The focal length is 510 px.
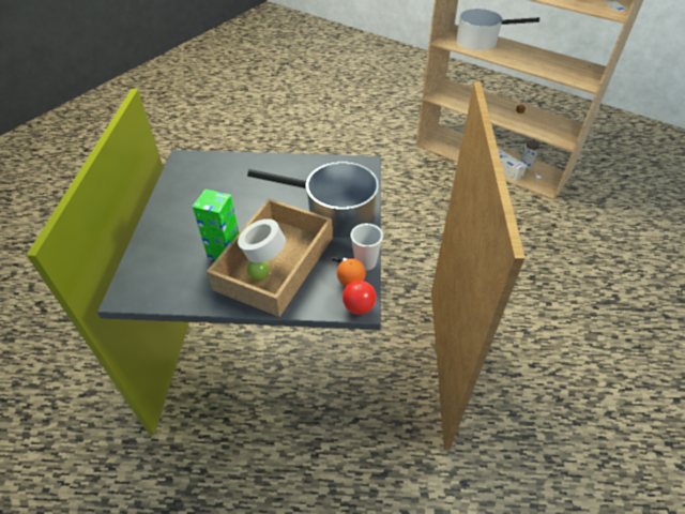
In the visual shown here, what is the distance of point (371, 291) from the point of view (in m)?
1.24

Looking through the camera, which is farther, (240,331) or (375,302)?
(240,331)

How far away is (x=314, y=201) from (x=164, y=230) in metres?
0.45

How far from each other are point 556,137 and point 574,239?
50.3 centimetres

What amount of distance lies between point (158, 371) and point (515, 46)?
2.17m

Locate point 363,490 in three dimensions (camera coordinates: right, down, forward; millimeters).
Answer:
(69, 771, 1685)

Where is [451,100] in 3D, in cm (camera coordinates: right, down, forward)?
(57.8, -83.5, 271.9)

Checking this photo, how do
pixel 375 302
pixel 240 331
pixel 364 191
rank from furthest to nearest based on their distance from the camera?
pixel 240 331, pixel 364 191, pixel 375 302

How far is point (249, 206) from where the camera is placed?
1.54 meters

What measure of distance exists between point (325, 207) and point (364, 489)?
96.3 centimetres

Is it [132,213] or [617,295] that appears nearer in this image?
[132,213]

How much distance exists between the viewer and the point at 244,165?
1.67 meters

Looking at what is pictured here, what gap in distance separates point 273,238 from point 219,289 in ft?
0.64

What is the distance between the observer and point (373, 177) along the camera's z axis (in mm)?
1462

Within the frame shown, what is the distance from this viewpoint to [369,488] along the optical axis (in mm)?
1689

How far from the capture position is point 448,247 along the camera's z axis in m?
1.83

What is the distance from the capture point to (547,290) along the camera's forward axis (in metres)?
2.25

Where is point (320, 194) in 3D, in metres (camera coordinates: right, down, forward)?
(-0.066, -0.189, 1.544)

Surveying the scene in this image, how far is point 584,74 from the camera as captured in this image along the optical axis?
229.9 centimetres

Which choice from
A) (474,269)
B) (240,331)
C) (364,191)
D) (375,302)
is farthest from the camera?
(240,331)

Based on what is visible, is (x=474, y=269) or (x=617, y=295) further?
(x=617, y=295)

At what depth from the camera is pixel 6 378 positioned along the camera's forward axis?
1965 millimetres

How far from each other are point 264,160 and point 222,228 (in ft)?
1.57
